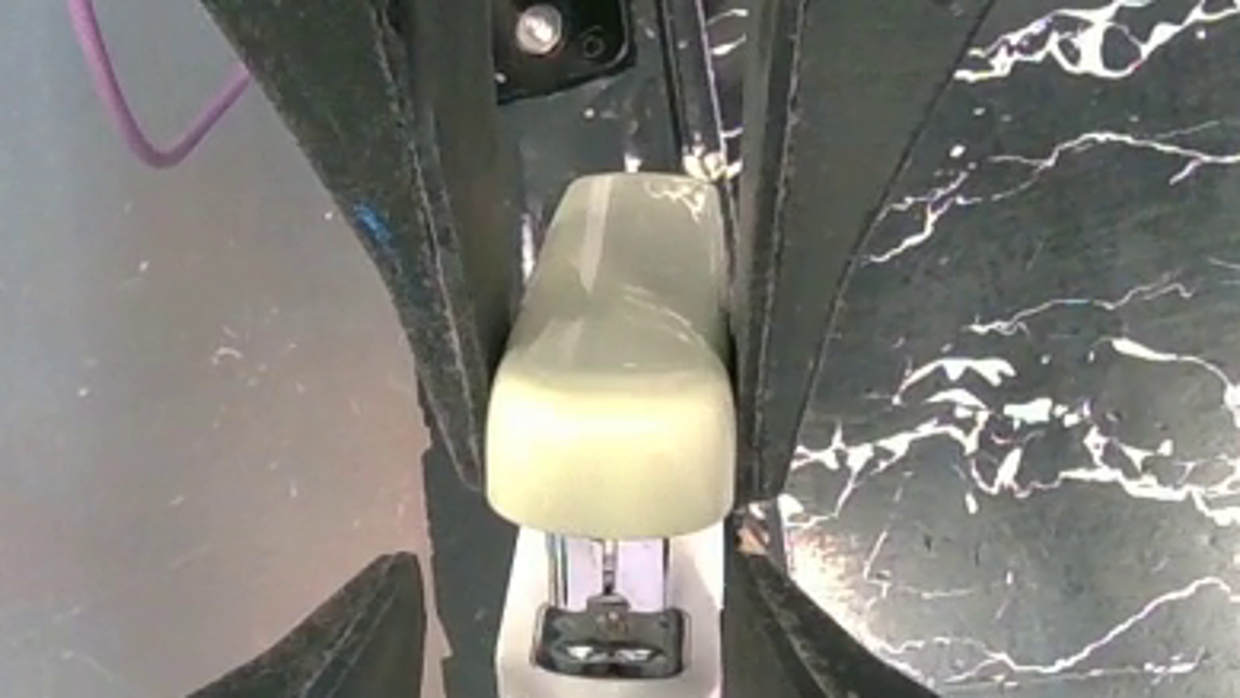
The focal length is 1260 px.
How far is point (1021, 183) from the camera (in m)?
0.421
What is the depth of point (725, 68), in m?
0.468
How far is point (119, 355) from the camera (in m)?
0.564
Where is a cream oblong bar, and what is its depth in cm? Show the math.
Pixel: (613, 409)
Edge pixels: (505, 356), (725, 356)
Size in the image = 725 - 505 = 220 px
Real size ~ 2.5 cm
Distance from the camera = focal length * real size / size in the image = 1260 * 2.5 / 220 = 14.3 cm
